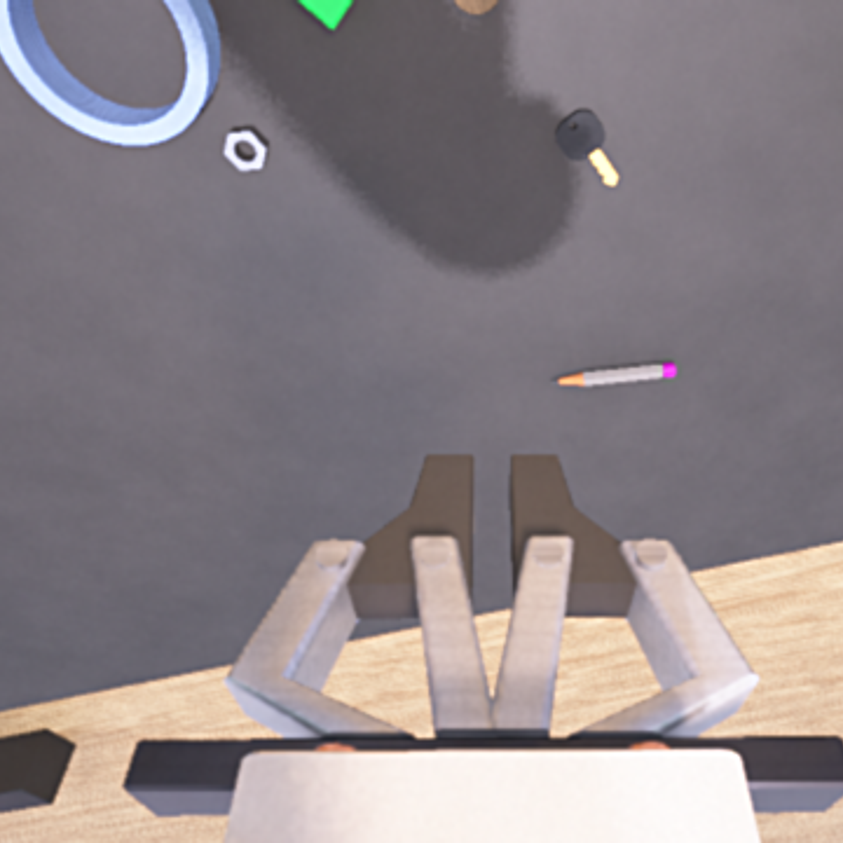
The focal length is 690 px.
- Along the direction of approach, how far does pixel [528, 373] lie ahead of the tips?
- 0.288 meters.
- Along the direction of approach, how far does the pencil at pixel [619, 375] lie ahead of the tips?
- 0.281 meters.
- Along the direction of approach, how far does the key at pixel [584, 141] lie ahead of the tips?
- 0.294 meters.
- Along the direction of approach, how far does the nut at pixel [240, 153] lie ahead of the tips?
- 0.287 meters.
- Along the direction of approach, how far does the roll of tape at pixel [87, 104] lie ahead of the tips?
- 0.277 meters.
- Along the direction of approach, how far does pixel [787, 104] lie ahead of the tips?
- 0.302 meters.
